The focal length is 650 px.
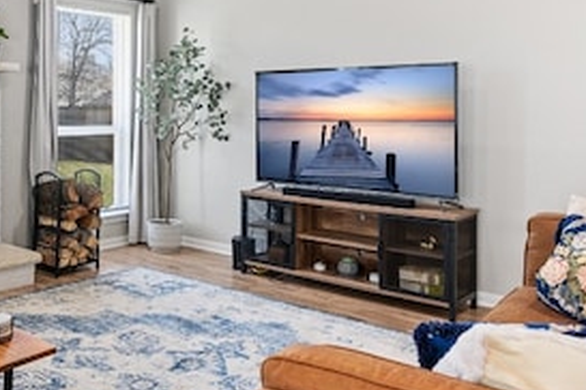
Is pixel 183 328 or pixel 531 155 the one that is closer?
pixel 183 328

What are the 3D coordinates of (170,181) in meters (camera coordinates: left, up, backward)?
(1.13, 0.13, -5.86)

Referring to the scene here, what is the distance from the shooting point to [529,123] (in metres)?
4.30

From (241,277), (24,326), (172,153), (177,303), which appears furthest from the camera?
(172,153)

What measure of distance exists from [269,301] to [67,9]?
2.88 meters

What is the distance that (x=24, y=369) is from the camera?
2871 millimetres

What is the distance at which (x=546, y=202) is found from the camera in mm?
4315

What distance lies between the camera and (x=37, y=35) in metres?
4.63

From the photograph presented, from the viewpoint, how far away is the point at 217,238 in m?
5.62

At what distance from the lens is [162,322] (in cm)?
371

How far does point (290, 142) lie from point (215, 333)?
1.72 meters

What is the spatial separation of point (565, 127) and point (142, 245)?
3.35 metres

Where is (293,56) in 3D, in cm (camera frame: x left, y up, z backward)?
(2, 108, -504)

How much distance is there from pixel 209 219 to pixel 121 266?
0.98 meters

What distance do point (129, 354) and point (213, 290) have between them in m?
1.28

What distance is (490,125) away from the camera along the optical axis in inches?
174

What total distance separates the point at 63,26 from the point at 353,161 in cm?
263

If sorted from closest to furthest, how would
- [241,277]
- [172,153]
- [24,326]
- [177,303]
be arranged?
[24,326], [177,303], [241,277], [172,153]

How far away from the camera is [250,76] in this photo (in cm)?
528

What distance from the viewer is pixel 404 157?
446 cm

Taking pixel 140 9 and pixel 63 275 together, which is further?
pixel 140 9

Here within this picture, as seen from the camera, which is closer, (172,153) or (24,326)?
(24,326)

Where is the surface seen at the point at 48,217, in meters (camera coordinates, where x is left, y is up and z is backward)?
(1.82, -0.18, -4.60)
